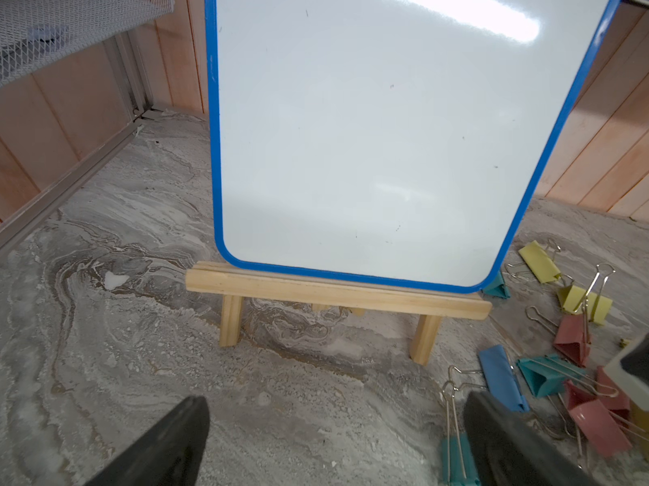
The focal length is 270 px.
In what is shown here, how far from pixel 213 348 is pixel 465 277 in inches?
8.46

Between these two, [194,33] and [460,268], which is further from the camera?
[194,33]

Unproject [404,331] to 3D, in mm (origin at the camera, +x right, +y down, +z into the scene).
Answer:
(82, 85, 272)

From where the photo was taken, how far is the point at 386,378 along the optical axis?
9.53 inches

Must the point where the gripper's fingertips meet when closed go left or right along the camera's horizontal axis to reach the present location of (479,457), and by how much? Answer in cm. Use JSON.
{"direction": "right", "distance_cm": 3.8}

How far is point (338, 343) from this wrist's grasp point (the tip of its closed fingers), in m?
0.166

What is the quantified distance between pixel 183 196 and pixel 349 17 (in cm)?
28.0

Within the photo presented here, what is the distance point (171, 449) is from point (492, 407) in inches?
3.66

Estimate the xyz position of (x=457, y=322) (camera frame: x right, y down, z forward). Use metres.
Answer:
(0.145, 0.081, 0.288)

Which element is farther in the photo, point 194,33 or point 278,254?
point 194,33

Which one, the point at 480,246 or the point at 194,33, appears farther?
the point at 194,33

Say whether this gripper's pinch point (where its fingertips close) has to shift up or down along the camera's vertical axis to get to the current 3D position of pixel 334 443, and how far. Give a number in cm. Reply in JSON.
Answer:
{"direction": "down", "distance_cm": 9.3}

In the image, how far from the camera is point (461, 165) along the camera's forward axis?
173 millimetres

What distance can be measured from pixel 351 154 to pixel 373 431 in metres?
0.200

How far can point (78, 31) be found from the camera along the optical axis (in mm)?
277

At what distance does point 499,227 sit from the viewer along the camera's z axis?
0.190m

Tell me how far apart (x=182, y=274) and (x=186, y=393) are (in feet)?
0.350

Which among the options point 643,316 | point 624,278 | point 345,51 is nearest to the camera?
point 345,51

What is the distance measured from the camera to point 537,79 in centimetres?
15.4

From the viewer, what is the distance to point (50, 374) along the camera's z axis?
0.694ft

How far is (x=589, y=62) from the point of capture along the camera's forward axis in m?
0.138

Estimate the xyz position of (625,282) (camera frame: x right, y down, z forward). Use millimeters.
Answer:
(433, 53, 369)

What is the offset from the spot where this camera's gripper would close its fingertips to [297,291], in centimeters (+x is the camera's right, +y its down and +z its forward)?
(-2.3, -2.0, 9.8)

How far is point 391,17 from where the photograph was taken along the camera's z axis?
14.0cm

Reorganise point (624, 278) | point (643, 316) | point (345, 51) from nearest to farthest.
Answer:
1. point (345, 51)
2. point (643, 316)
3. point (624, 278)

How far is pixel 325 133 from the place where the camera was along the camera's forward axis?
16.3 centimetres

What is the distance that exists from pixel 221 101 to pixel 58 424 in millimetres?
232
